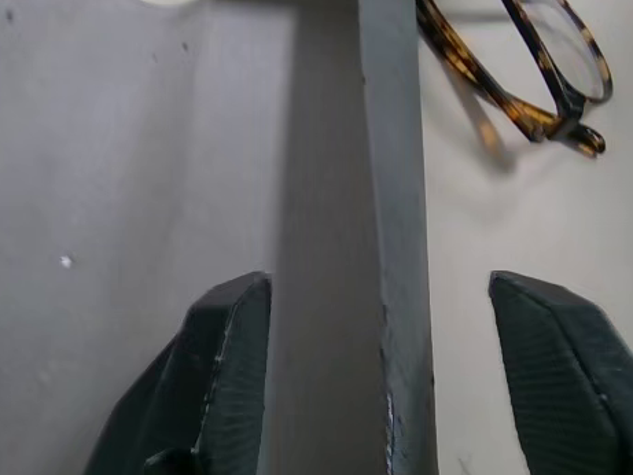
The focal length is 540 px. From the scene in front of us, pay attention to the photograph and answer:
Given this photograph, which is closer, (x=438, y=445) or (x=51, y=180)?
(x=438, y=445)

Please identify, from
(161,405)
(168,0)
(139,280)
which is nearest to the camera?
(161,405)

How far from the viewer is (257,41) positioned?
158 millimetres

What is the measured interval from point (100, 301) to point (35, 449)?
32 millimetres

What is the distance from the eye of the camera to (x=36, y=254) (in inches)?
4.98

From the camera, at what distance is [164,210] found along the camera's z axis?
5.27 inches

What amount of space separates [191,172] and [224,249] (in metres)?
0.024

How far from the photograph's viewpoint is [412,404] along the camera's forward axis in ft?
0.271

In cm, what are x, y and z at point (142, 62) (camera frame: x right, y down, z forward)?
(-4.9, -5.0, 15.4)

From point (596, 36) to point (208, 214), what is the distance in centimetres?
12.8

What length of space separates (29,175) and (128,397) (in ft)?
0.294

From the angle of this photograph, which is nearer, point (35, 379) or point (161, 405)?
point (161, 405)

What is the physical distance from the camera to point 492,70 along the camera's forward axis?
0.511 ft

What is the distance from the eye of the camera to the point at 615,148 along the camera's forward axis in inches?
5.69

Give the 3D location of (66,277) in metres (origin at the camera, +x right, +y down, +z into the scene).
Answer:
(-0.057, 0.009, 0.125)

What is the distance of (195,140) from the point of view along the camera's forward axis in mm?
143

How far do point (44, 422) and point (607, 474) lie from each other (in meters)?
0.101

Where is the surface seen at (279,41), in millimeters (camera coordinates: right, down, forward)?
(-11, -57, 158)

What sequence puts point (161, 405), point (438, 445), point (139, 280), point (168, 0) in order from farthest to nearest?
point (168, 0) → point (139, 280) → point (438, 445) → point (161, 405)

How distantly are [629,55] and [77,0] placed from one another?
0.547ft

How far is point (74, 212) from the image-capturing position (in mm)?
132

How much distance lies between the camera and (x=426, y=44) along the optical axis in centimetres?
15.9

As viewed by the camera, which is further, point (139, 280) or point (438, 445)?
point (139, 280)
